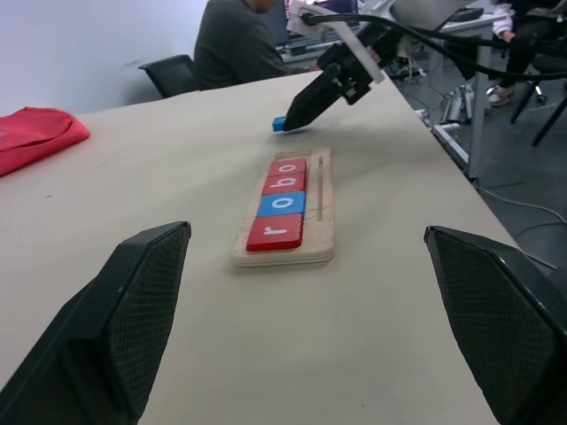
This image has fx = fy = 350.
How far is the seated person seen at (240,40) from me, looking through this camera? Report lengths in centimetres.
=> It's 94.9 centimetres away.
